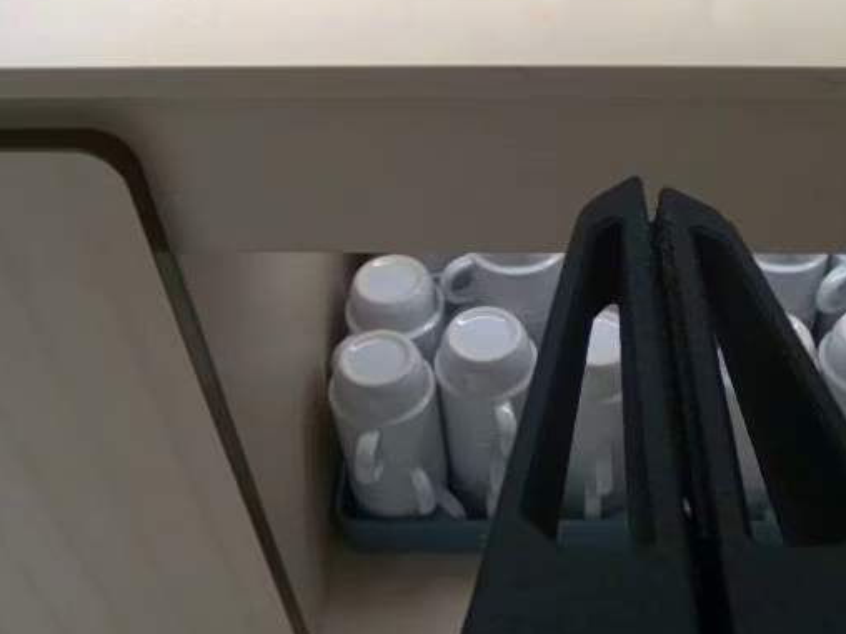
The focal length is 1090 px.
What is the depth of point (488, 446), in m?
0.78
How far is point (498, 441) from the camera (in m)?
0.77
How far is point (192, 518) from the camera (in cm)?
63.1
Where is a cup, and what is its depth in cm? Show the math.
Pixel: (397, 302)
Endpoints: (352, 283), (442, 315)
Apparent size = sqrt((442 - 352)^2 + (315 - 283)^2) = 96 px
Physical size ≈ 7.0 cm
Depth = focal length * physical size / apparent size = 1090 * 7.0 / 96 = 79.5 cm
